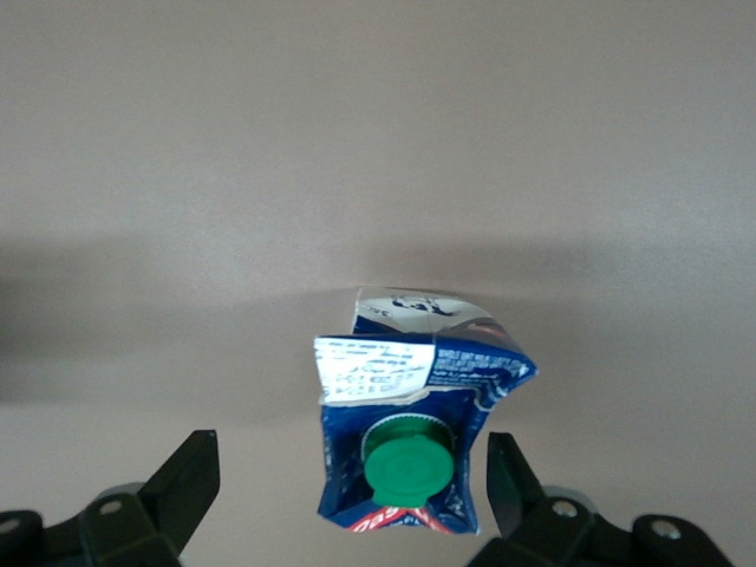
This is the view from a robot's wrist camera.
- To pick up the green cap, how wide is it across? A rough figure will do.
- Around 29 mm, I'd say.
- Tell me how far into the scene the green cap sits, measured from the camera. A rough figure will do.
- The green cap sits about 144 mm away.
